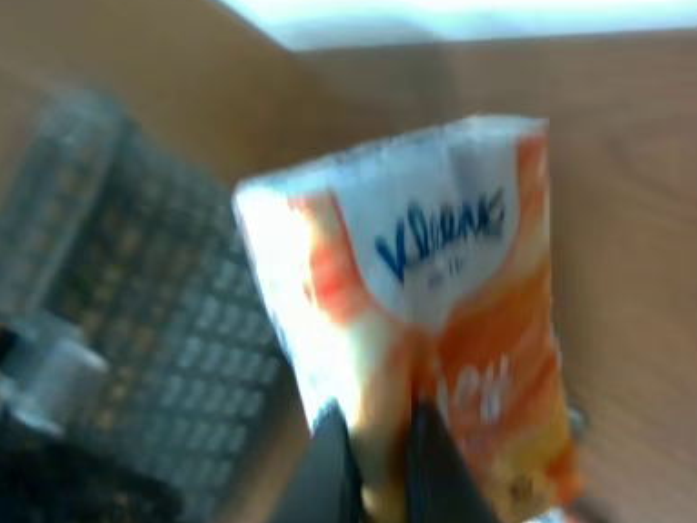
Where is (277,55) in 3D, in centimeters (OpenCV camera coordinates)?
(-10.6, -31.2, 88.8)

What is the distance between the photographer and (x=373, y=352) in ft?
0.274

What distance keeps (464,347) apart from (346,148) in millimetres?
609

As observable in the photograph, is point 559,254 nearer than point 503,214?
No

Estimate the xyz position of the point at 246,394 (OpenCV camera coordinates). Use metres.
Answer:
(-0.088, 0.115, 0.523)

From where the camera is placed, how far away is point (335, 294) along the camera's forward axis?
0.263 feet

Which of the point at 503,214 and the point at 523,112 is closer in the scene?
the point at 503,214

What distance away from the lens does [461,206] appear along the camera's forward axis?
0.290ft

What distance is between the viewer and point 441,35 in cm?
62.9

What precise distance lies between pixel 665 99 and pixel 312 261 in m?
0.428

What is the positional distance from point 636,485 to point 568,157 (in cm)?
24.3

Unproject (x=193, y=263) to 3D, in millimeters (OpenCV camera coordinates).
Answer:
(-120, 1, 468)

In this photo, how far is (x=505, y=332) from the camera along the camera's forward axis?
9.9cm

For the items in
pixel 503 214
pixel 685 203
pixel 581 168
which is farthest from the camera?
pixel 581 168

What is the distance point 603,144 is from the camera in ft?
1.449

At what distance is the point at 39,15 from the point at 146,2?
133 mm

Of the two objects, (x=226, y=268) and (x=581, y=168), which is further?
(x=226, y=268)

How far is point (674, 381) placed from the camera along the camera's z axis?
353 mm

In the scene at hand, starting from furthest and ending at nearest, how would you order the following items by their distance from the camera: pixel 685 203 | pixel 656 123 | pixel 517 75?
pixel 517 75 → pixel 656 123 → pixel 685 203

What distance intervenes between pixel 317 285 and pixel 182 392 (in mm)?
439

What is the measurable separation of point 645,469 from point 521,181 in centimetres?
32.6

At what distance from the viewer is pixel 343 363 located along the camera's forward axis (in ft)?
0.274

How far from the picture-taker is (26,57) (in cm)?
73.2
